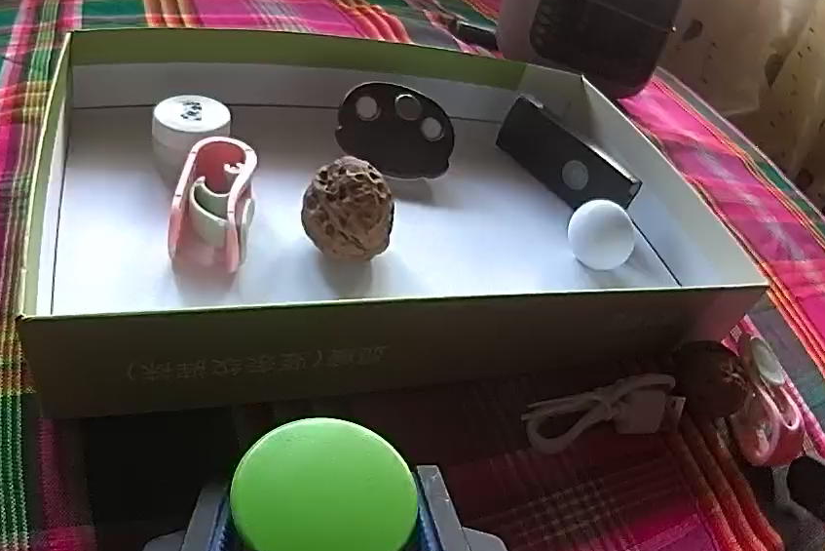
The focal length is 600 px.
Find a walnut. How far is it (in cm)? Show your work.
Pixel: (349, 208)
Edge pixels: (342, 262), (353, 158)
Size in pixels = √((353 − 342)² + (262 − 158)²) = 105 px
Real size ≈ 3.1 cm
Distance from the camera = focal length × real size / size in pixels = 600 × 3.1 / 105 = 17.7 cm
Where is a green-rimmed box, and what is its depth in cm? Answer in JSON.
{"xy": [373, 347], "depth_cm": 13.8}
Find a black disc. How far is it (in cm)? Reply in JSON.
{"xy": [397, 130], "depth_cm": 21.8}
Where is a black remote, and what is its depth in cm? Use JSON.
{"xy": [565, 159], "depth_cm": 23.4}
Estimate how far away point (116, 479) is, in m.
0.13
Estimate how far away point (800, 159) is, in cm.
67.1
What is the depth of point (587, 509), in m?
0.15
